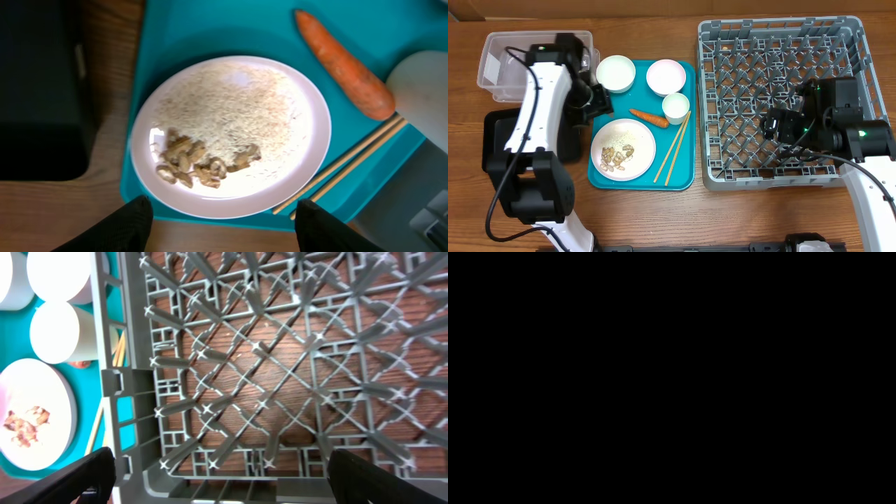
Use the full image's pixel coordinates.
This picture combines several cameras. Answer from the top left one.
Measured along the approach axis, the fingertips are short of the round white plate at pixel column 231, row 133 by 112 millimetres.
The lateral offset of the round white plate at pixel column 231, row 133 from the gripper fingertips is 7 millimetres right.
